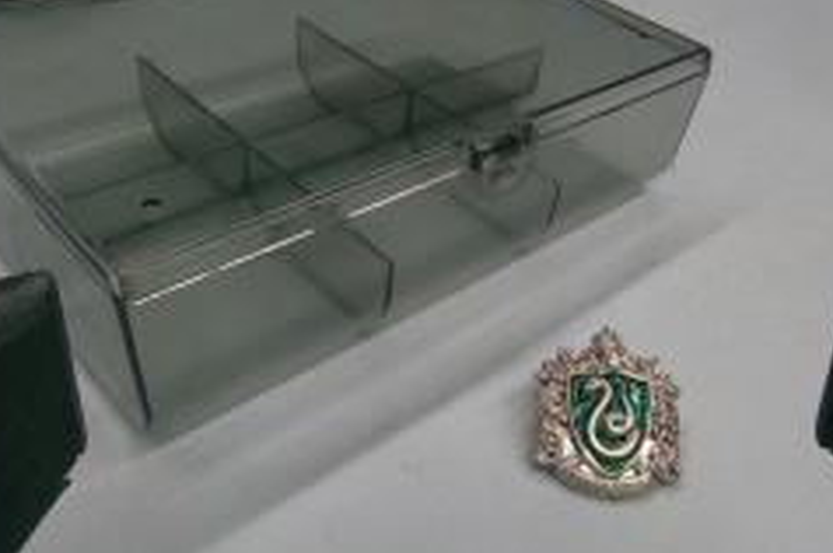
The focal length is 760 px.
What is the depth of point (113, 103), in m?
0.233
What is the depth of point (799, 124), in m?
0.305
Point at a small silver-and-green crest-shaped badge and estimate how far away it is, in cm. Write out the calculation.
Position in the image: (607, 393)
Edges: (607, 327), (607, 498)
Apparent span = 498 - 327 = 171 px
Real span ~ 4.1 cm
Depth = focal length * real span / apparent span = 760 * 4.1 / 171 = 18.2 cm
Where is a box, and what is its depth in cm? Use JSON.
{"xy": [348, 127], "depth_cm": 25.9}
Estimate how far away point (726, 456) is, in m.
0.178
